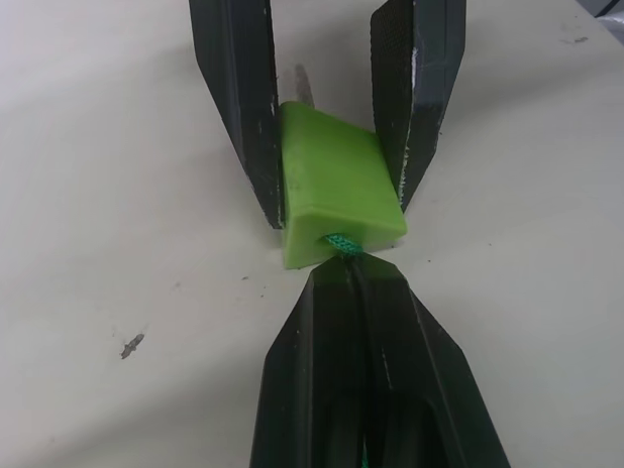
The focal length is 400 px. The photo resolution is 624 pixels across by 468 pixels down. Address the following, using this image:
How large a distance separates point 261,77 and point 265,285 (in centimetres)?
4.8

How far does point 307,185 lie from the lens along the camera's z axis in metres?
0.081

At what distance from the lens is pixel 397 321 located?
0.065m

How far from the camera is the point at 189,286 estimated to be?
0.330ft

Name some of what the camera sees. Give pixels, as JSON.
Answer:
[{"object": "green lace", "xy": [340, 244]}]

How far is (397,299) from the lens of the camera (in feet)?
0.228

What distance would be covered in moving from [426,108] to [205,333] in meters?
0.071

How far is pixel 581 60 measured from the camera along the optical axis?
11.8cm

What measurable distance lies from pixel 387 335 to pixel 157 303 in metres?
0.063

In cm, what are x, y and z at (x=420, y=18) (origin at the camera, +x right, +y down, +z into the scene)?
(2.1, -4.1, 7.5)

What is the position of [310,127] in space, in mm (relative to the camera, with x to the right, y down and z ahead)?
(0, -24, 90)

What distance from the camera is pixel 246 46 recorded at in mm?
74

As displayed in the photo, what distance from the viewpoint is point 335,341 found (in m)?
0.063

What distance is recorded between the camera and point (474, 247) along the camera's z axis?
97 millimetres

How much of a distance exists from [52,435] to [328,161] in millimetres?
87

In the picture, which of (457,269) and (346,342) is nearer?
(346,342)

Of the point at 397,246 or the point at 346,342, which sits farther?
the point at 397,246

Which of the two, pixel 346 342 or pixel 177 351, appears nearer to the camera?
pixel 346 342
